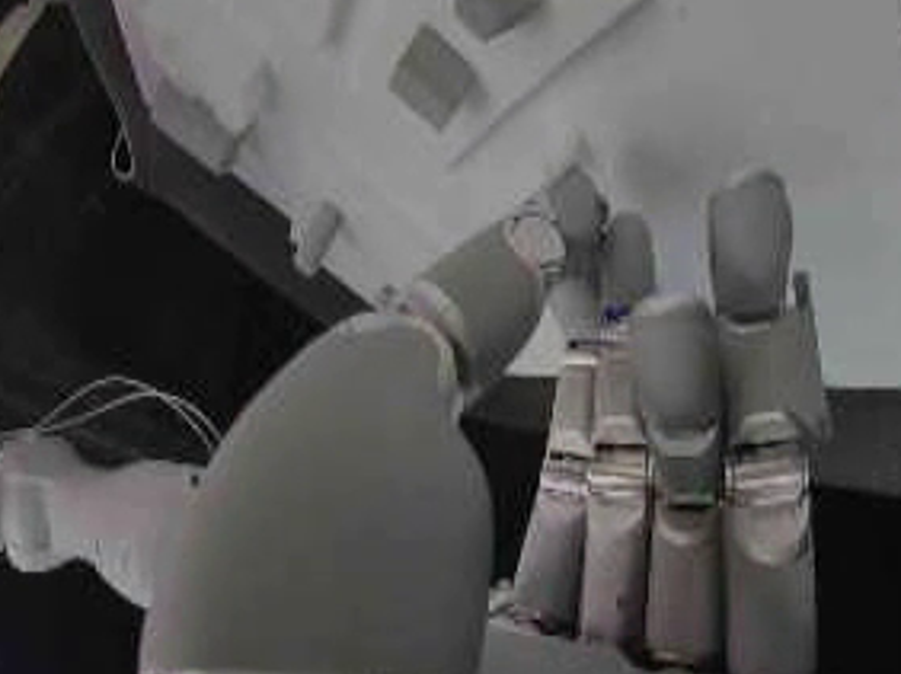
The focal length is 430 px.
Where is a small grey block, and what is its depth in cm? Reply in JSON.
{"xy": [432, 75], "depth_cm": 11.5}
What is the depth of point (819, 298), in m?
0.14
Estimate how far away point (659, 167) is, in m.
0.13
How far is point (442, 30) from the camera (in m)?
0.11
